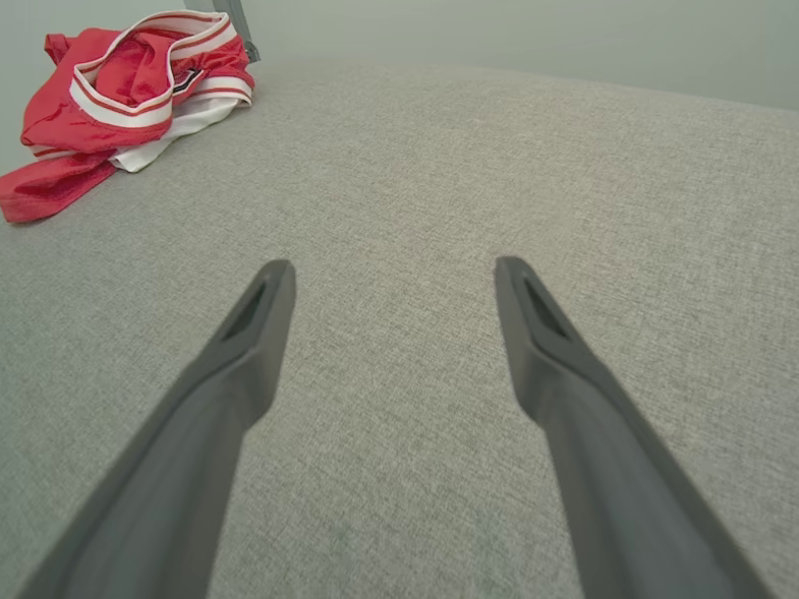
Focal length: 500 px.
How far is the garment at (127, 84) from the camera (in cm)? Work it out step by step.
Actual size ≈ 19.6 cm
Edge pixels: (21, 140), (234, 29)
Size in the image = sqrt((234 - 21)^2 + (140 - 29)^2) = 240 px
Distance = focal length * actual size / size in the image = 500 * 19.6 / 240 = 40.8 cm
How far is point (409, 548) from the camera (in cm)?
16.5
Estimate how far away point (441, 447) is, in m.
0.19
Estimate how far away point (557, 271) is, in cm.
23.8
